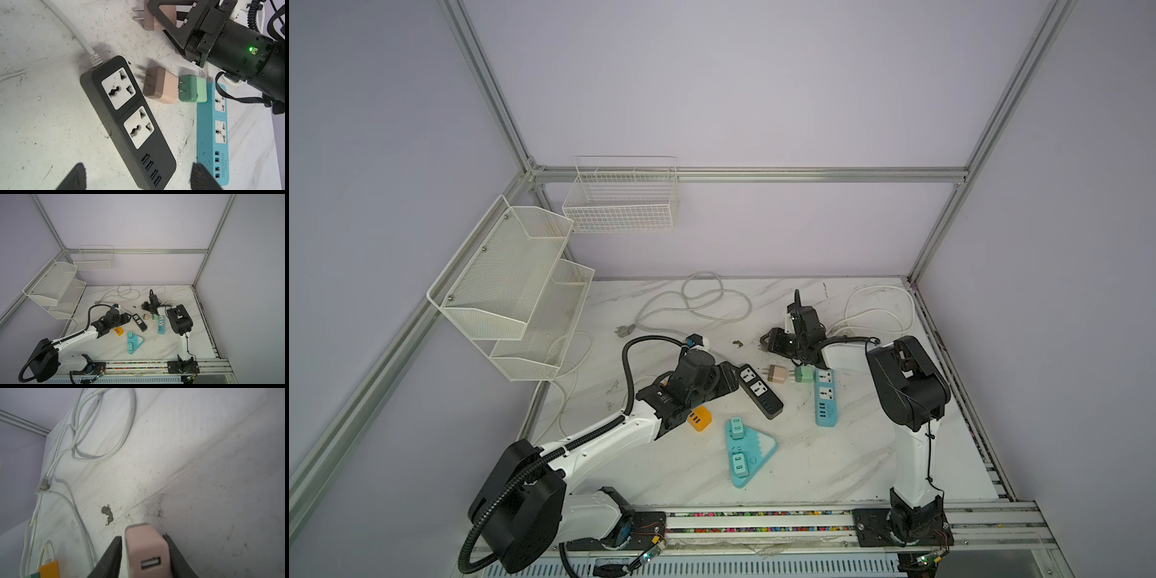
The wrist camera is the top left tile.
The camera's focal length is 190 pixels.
The black power strip @ (x=127, y=123) has a width of 56 mm.
The distance between the lens and the black power strip @ (x=127, y=123) is 210 mm.
The estimated length of the black power strip @ (x=127, y=123) is 158 mm.
